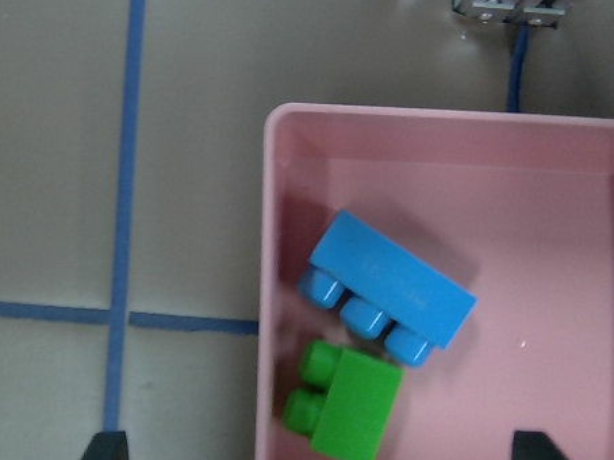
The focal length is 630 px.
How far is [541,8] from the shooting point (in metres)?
0.385

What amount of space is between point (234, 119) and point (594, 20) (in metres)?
0.241

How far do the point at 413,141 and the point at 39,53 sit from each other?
244 mm

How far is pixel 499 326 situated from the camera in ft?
1.327

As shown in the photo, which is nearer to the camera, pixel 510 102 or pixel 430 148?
pixel 430 148

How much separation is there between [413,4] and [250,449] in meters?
0.303

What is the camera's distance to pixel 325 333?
15.64 inches

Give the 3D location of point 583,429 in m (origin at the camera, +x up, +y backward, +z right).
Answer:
(-0.126, -0.407, 0.174)

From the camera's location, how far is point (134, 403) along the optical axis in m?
0.395

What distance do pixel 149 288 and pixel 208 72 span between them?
0.144m

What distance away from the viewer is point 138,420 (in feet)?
1.297

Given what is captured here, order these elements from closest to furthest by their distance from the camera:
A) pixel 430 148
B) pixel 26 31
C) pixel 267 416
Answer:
pixel 267 416, pixel 430 148, pixel 26 31

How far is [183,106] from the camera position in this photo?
399mm

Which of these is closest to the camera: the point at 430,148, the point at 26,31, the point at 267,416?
the point at 267,416

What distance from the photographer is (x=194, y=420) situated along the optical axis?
15.62 inches

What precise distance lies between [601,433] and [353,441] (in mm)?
163

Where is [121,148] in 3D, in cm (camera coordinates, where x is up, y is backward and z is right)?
(5.3, -39.7, -11.9)

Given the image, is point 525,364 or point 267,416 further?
point 525,364

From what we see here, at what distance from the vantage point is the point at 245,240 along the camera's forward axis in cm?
40.0

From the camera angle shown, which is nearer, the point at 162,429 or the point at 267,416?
the point at 267,416

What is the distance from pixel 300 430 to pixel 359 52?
23.8cm

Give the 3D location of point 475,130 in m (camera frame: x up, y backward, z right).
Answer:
(0.051, -0.325, 0.086)

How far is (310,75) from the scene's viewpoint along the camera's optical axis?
0.403 m
